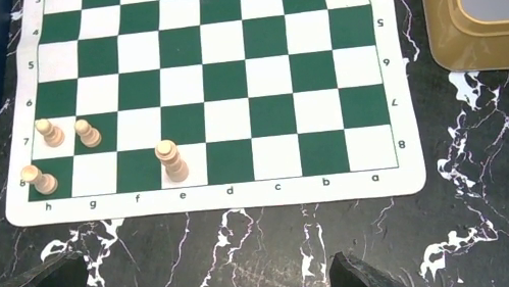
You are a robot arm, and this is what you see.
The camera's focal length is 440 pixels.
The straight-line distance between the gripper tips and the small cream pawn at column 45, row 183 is 24.7 cm.
